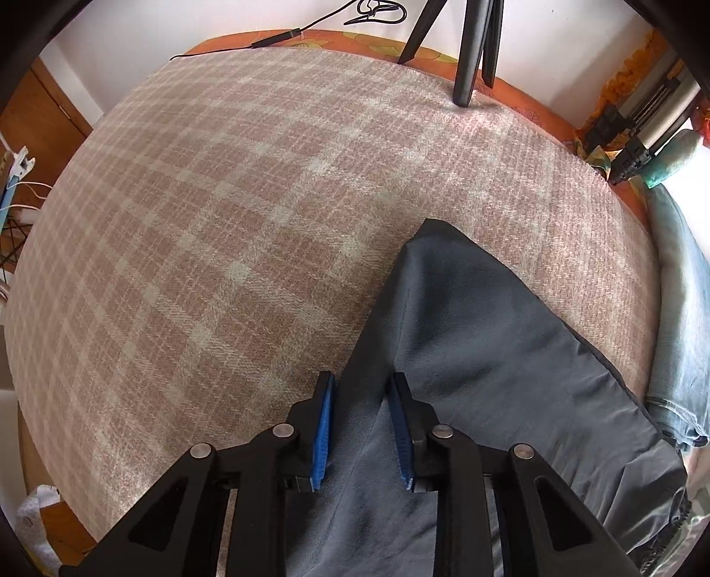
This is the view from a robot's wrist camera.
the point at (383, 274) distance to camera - 14.8 cm
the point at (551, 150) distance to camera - 18.2 cm
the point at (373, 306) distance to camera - 13.3 cm
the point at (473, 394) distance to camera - 13.0 cm
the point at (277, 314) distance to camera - 14.2 cm
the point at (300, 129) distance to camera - 17.2 cm
